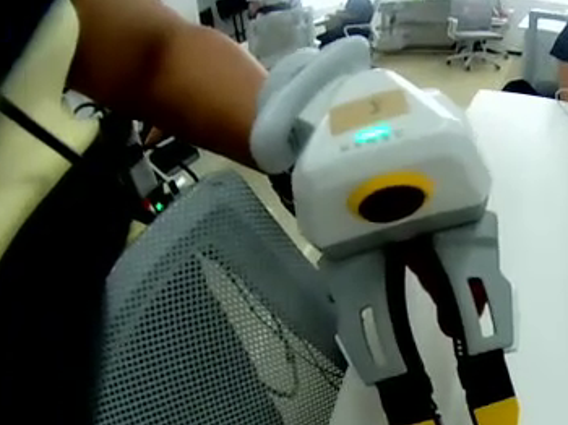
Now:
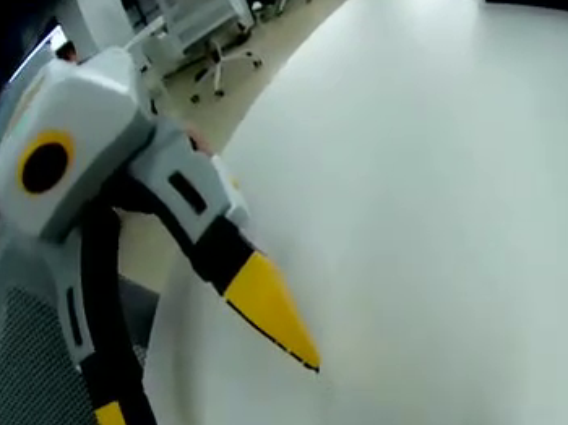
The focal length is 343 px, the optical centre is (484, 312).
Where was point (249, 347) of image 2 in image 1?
hidden
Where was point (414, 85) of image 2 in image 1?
[563, 199]
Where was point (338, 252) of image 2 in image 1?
[542, 312]
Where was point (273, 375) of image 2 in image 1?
hidden
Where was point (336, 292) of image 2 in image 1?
[546, 338]
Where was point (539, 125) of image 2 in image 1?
out of view
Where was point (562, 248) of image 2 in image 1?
out of view
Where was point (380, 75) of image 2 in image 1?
[534, 184]
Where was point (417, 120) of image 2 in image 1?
out of view
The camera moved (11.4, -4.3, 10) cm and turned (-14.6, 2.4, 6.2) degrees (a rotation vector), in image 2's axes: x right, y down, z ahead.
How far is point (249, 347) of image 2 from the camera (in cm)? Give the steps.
Same point in image 1: hidden, so can't triangulate
Estimated depth ≈ 15.3 cm
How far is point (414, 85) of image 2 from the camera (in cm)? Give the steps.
Same point in image 1: (563, 199)
Lens distortion: too large to triangulate
Estimated depth ≈ 23.1 cm
